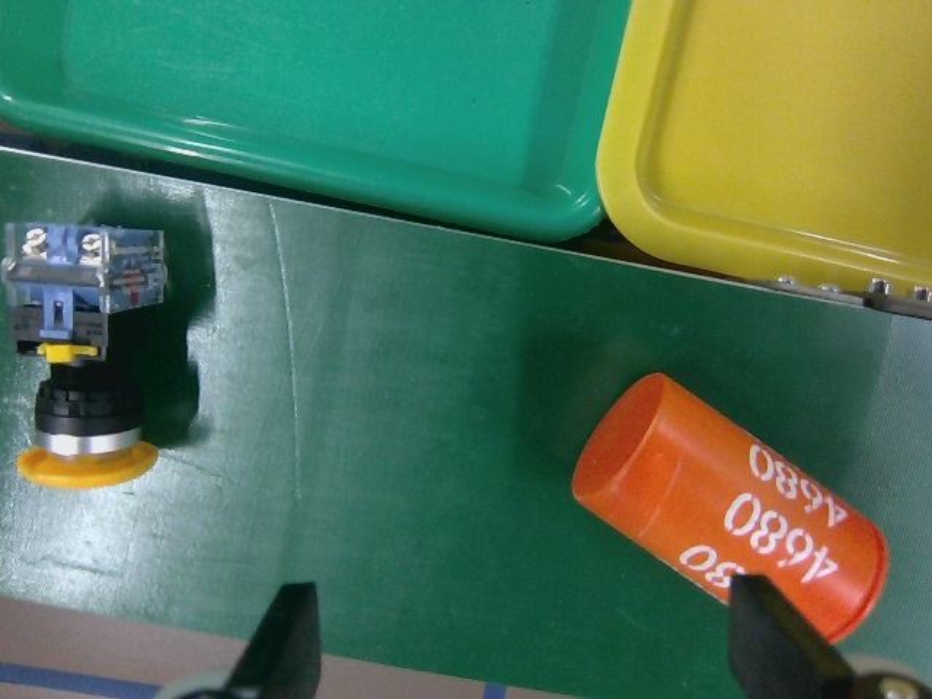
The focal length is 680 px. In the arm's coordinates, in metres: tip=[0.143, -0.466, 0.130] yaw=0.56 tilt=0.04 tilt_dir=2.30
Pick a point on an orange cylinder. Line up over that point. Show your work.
Orange cylinder: pixel (667, 469)
Going straight down, the gripper lands at: (506, 510)
Gap right in the picture ≈ 0.042 m
Gap up in the picture ≈ 0.022 m
Picture right, in the arm's axes = (cos(yaw), sin(yaw)) = (cos(0.56), sin(0.56)) = (0.847, 0.531)
Picture up, in the arm's axes = (-sin(yaw), cos(yaw)) = (-0.531, 0.847)
Move = gap right · picture right + gap up · picture up = 0.042 · (0.847, 0.531) + 0.022 · (-0.531, 0.847) = (0.024, 0.041) m
New position = tip + move = (0.143, -0.466) + (0.024, 0.041) = (0.167, -0.425) m
Length of the move = √(0.024² + 0.041²) = 0.048 m
Lined up before moving (within 0.02 m)? 0.048 ≥ 0.02, so no
